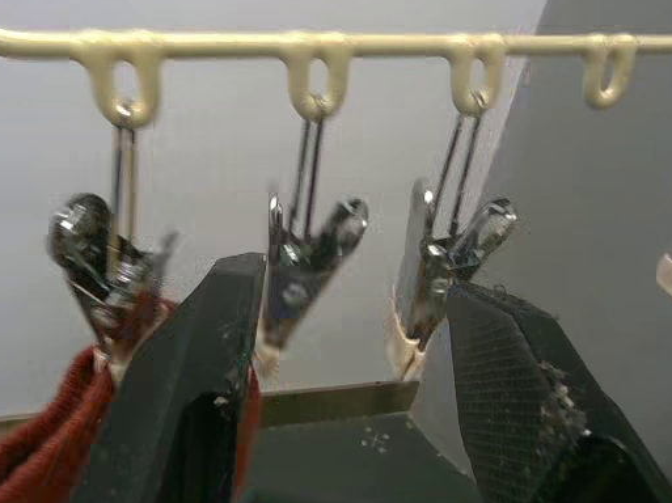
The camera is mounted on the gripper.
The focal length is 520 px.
From where the picture was taken, the surface at (322, 53) is about 5.8 in away.
The surface at (201, 388) lies at roughly 2.5 in from the camera.
The surface at (519, 321) has a depth from the camera of 3.2 in.
Going straight from the surface at (322, 53) to the surface at (429, 53) covers 1.4 in.
The surface at (429, 53) sits 6.4 in from the camera.
